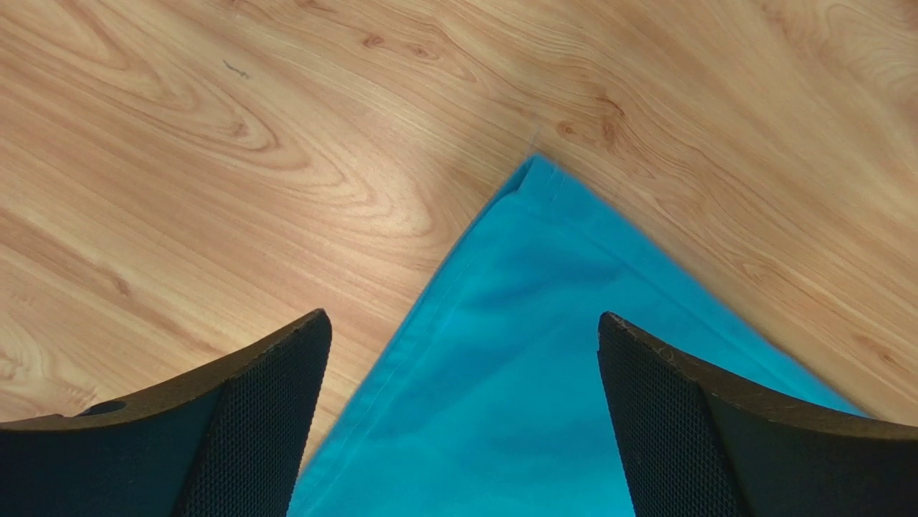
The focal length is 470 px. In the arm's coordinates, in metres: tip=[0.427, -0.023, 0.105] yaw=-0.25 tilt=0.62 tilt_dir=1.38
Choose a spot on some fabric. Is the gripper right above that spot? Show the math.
Fabric: pixel (473, 435)
Where the gripper would land: (471, 255)
Gap right in the image ≈ 0.004 m
Gap up in the image ≈ -0.107 m
Image right, in the arm's axes = (cos(yaw), sin(yaw)) = (cos(-0.25), sin(-0.25)) = (0.969, -0.247)
Image up, in the arm's axes = (-sin(yaw), cos(yaw)) = (0.247, 0.969)
Move = gap right * image right + gap up * image up = 0.004 * (0.969, -0.247) + (-0.107) * (0.247, 0.969) = (-0.023, -0.105) m
New position = tip + move = (0.427, -0.023) + (-0.023, -0.105) = (0.404, -0.128) m
Distance to move = sqrt((-0.023)^2 + (-0.105)^2) = 0.107 m
Lined up (within 0.02 m)? 0.107 >= 0.02, so no
